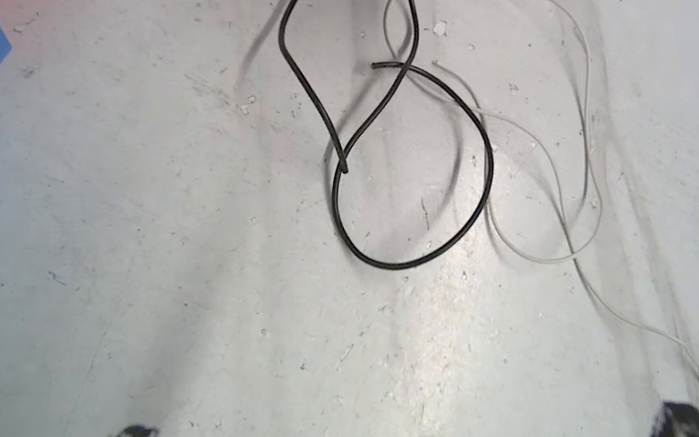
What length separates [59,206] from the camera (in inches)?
7.39

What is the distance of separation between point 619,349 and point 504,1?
6.77 inches

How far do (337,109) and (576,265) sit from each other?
134 mm

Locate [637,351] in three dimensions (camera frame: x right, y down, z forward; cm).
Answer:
(13.9, 5.9, 26.0)

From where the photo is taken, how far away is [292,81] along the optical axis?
0.724 ft

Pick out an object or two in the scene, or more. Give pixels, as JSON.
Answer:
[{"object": "thin white cable", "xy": [587, 127]}, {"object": "black cable", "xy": [413, 190]}]

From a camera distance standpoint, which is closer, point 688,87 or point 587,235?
point 587,235

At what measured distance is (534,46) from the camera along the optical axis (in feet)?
0.880

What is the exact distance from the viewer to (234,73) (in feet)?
0.699

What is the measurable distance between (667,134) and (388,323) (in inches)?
7.79

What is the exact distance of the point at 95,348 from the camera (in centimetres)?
18.6

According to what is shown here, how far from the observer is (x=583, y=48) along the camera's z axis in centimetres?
27.9

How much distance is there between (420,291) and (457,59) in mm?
106

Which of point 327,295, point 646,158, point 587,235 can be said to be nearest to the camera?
point 327,295

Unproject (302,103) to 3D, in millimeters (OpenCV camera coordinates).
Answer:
(-19, -46, 221)

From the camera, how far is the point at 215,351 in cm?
19.8

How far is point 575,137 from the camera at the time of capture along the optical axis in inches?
10.56

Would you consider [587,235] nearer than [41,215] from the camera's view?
No
